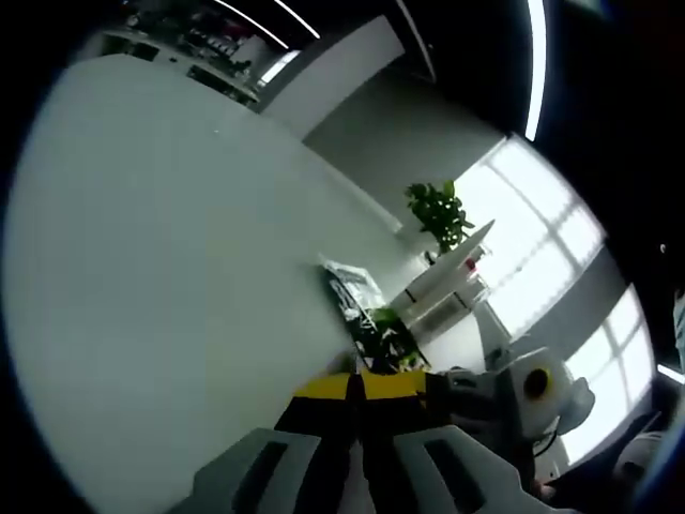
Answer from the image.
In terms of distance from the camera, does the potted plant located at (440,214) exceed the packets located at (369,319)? Yes.
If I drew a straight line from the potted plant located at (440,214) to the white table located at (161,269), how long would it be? approx 98.4cm
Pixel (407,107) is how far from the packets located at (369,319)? I get 336.1cm.
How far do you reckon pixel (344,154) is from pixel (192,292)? About 327.1cm.
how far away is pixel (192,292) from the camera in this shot Pixel (192,292) sits about 10.2cm away.
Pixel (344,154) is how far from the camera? Around 292.8cm.
